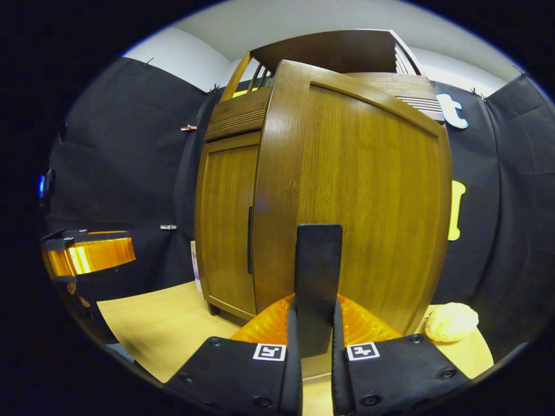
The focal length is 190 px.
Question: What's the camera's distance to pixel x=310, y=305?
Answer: 4.4 inches

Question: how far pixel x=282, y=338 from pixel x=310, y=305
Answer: 1.6 inches

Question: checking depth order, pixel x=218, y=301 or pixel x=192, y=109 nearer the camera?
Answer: pixel x=218, y=301

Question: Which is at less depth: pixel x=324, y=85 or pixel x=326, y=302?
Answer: pixel x=326, y=302

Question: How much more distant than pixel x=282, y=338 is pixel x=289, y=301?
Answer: 1.9 inches

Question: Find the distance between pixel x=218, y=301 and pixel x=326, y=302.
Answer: 19.1 inches

